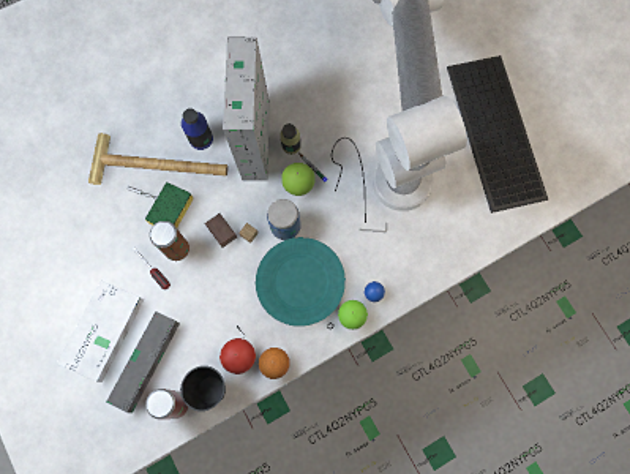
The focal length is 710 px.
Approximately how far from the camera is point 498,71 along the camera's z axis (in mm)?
1593

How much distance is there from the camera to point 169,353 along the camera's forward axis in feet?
4.85

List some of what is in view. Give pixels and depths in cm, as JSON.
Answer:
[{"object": "box", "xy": [142, 362], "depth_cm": 143.5}, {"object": "keyboard", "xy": [496, 135], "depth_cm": 155.6}, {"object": "can", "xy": [169, 240], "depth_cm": 139.5}, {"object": "plate", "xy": [300, 282], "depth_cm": 150.1}]

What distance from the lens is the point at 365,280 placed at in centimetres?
150.3

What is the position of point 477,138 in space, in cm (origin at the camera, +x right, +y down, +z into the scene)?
(36.1, -21.9, 155.6)

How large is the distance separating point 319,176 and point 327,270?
210 mm

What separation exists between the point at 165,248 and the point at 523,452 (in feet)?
4.14

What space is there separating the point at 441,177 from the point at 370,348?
763mm

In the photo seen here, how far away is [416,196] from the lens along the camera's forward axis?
4.947ft

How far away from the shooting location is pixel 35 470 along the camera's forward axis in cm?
143.2

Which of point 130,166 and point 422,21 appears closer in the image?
point 422,21

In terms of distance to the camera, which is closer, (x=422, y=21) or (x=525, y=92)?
(x=422, y=21)

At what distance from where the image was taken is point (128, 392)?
1.42m

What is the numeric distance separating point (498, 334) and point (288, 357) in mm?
941

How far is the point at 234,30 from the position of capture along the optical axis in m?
1.65

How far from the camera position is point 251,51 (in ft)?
4.31

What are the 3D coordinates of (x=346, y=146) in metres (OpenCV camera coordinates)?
(0.070, -0.202, 1.576)
